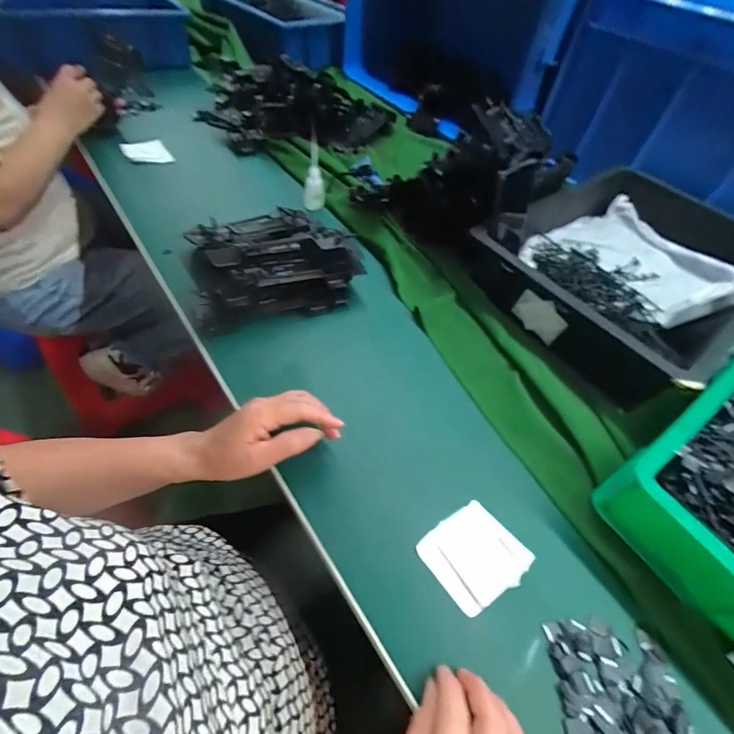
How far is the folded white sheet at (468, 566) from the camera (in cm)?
34.3
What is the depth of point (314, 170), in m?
0.611
